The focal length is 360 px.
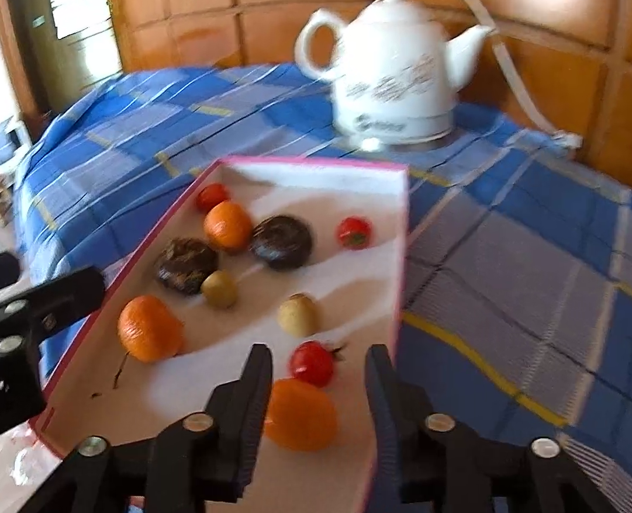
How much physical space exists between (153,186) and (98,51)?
4.21 meters

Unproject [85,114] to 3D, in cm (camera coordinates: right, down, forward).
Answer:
(-53.0, -32.5, 65.4)

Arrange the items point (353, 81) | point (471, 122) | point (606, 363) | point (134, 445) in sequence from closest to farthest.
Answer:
point (134, 445) → point (606, 363) → point (353, 81) → point (471, 122)

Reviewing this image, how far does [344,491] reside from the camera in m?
0.15

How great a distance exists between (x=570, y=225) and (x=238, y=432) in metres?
0.34

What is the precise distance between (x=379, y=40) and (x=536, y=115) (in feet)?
0.69

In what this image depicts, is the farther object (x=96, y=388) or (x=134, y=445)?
(x=96, y=388)

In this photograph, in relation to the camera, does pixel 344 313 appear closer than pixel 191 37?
Yes

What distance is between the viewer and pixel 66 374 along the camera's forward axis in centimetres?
17.5

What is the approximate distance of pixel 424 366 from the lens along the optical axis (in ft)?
0.64

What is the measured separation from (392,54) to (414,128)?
87 millimetres

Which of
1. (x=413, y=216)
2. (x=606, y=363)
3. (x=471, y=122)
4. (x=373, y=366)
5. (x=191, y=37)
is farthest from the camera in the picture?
(x=191, y=37)

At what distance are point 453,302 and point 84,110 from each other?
83.5 centimetres

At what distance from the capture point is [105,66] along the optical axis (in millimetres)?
3218

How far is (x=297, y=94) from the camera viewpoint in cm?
51.1

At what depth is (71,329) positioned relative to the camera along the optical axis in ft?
0.78

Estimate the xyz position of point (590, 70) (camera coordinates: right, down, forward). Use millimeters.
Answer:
(357, -243, 317)

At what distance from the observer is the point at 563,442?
14.9 cm

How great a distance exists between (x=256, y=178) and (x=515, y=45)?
396 mm

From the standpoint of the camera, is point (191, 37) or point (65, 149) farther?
point (191, 37)

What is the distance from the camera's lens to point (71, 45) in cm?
281.5

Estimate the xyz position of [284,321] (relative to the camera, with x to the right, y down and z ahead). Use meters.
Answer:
(-0.018, 0.038, 0.207)

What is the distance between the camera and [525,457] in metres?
0.06
